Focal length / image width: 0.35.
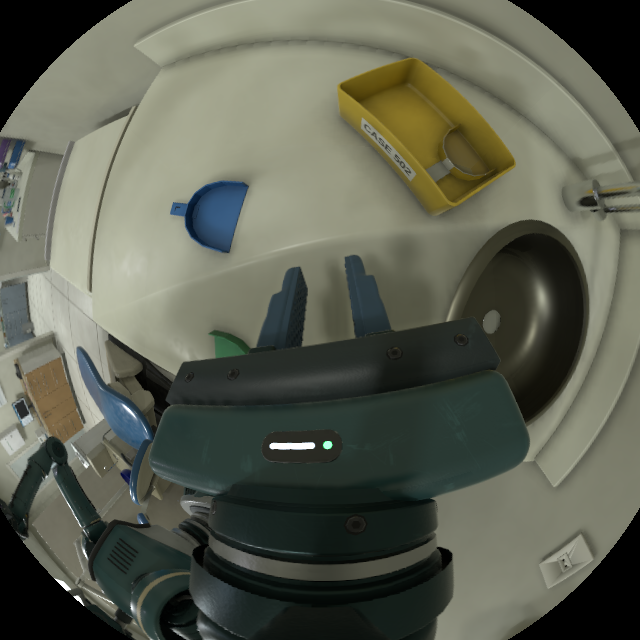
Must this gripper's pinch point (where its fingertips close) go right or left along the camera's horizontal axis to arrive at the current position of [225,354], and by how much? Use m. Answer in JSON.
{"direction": "left", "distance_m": 0.128}

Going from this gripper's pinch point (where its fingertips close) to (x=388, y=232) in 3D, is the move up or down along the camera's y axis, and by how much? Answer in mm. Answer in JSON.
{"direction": "up", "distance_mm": 61}

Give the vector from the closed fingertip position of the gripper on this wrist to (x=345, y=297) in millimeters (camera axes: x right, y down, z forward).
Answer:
(24, 7, 91)

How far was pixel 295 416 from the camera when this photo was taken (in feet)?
0.168

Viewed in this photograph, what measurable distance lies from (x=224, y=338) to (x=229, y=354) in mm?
32

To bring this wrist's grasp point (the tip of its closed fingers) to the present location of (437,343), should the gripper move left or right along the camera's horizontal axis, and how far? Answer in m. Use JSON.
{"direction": "right", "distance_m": 0.030}

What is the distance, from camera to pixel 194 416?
57 mm

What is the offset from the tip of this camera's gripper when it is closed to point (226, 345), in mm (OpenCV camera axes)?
(-125, 64, 121)

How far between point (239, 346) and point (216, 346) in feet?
0.151

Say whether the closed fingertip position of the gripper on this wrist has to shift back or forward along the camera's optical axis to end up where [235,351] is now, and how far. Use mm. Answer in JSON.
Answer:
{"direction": "forward", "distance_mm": 122}

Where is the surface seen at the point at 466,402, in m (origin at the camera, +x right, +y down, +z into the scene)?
(0.034, 0.019, 0.042)

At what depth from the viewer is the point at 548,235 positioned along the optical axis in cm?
17.8

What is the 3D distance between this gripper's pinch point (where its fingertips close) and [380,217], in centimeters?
11.8

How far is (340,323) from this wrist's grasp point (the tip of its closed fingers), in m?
0.107

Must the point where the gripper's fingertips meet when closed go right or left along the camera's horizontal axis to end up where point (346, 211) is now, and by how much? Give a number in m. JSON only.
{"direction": "right", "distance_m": 0.024}

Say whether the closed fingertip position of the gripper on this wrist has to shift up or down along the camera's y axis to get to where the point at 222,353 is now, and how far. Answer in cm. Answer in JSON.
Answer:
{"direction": "down", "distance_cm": 7.6}

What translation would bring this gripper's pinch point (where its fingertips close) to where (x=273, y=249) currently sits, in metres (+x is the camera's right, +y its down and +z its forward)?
(-0.055, -0.047, 0.087)

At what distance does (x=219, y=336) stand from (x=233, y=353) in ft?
0.106

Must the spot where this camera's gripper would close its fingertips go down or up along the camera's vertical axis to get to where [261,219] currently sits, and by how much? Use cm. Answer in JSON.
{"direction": "up", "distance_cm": 8.2}

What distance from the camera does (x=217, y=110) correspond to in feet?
0.628
